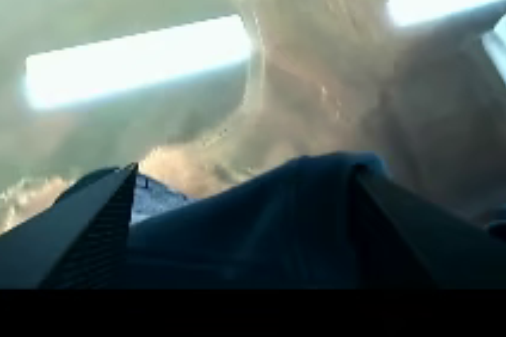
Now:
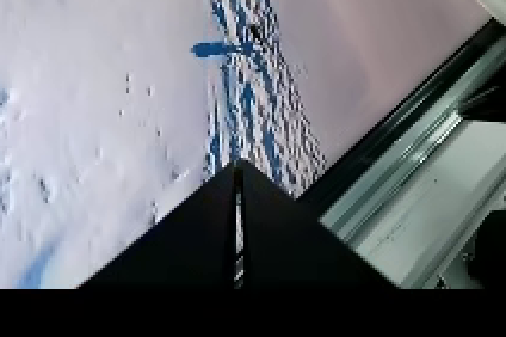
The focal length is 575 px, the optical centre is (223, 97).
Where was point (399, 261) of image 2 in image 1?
out of view
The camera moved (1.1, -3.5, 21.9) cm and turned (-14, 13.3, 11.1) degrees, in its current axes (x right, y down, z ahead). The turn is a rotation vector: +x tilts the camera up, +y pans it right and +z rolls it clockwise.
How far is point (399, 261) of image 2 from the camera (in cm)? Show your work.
Same point in image 1: out of view, so can't triangulate
Depth ≈ 52.3 cm
